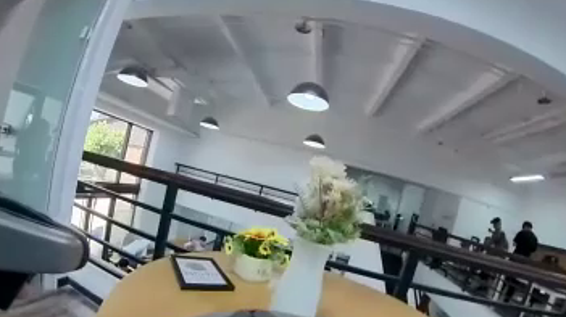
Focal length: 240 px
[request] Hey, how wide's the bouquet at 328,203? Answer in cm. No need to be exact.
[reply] 10 cm
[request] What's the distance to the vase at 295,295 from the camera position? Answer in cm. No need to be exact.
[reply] 38 cm
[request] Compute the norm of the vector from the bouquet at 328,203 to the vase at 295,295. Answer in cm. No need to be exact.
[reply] 16 cm
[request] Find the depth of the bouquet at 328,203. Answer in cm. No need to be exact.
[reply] 35 cm
